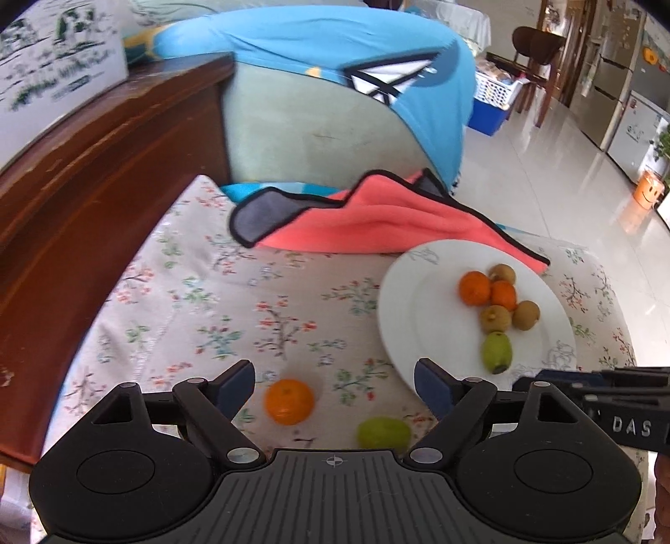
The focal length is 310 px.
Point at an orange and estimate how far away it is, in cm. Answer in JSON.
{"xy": [289, 399], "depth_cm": 19.4}
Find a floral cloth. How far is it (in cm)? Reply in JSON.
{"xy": [199, 303], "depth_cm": 27.0}
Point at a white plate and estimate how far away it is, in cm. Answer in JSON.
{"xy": [424, 318], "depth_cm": 26.4}
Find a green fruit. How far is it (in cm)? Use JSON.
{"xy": [496, 348], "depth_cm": 22.3}
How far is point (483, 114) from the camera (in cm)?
136.6
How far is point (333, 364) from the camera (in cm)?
23.6
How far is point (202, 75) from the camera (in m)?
0.250
